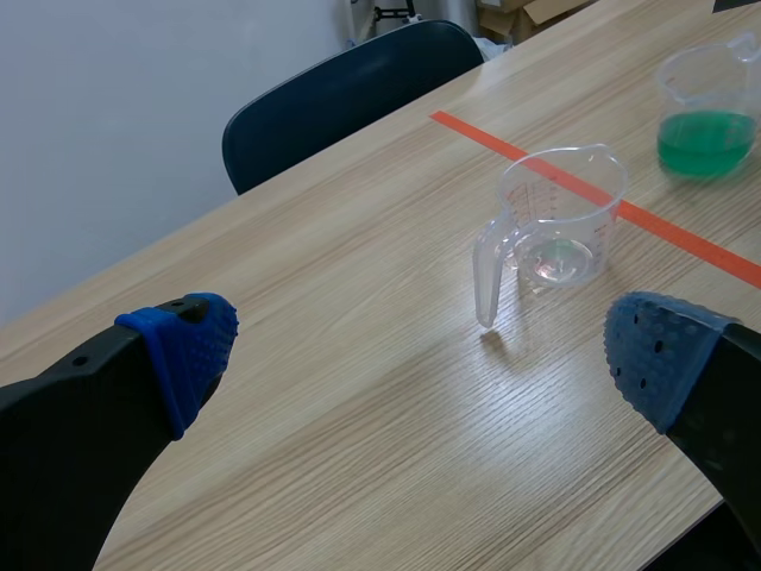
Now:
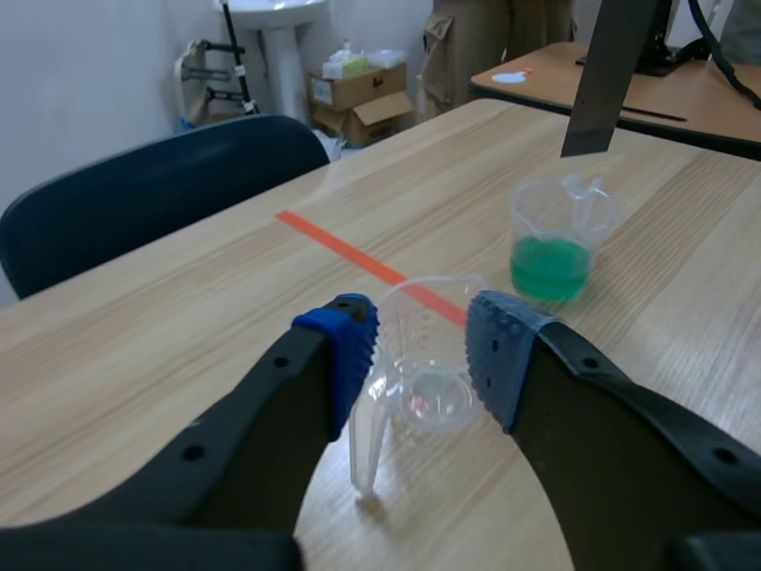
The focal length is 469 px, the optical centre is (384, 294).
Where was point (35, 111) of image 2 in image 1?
[238, 50]
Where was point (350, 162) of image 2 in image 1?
[505, 58]
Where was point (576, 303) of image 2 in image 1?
[730, 178]
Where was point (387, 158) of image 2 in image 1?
[542, 51]
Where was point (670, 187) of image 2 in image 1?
out of view
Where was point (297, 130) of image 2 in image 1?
[452, 32]
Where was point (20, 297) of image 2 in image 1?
[239, 193]
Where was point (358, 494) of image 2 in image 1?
[483, 329]
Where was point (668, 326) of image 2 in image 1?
out of view
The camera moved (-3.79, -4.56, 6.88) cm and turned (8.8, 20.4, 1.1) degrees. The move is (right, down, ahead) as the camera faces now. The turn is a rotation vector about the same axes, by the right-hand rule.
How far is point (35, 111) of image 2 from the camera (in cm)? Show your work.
Match in image 1: (238, 50)
Lens distortion: small
Without the rotation = (238, 50) rotated by (-8.8, -20.4, -1.1) degrees = (37, 103)
Disparity in y = 103 − 111 = -8 px, too small to triangulate
Depth by eye ≈ 100.9 cm
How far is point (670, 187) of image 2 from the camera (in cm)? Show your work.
Match in image 1: out of view, so can't triangulate
Depth by eye ≈ 60.4 cm
